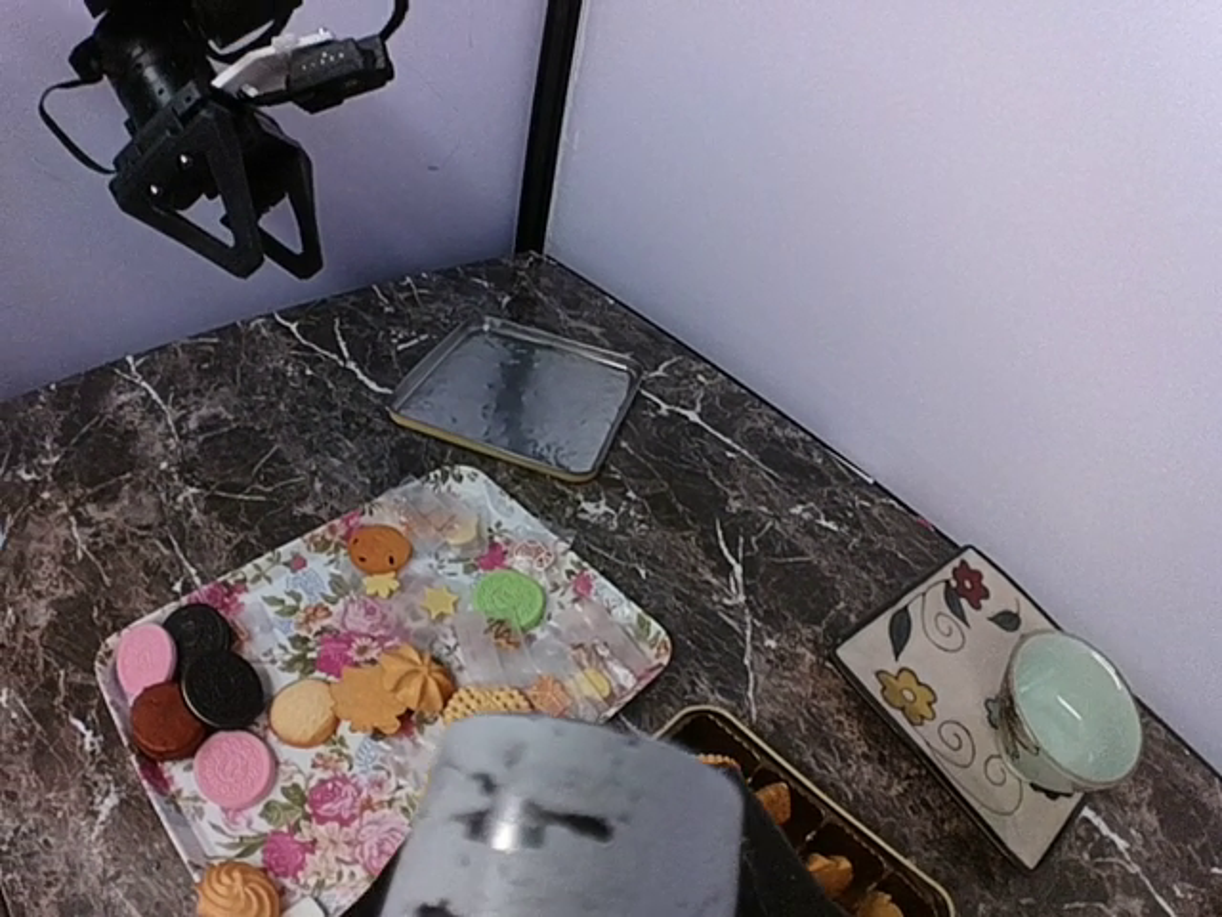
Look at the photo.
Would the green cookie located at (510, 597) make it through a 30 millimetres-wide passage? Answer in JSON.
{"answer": false}
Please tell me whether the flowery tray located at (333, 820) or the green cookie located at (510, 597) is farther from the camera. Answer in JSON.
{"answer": "green cookie"}
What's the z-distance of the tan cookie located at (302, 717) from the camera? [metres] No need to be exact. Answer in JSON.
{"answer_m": 0.31}
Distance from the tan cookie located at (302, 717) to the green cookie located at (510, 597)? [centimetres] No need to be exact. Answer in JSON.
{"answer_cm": 14}
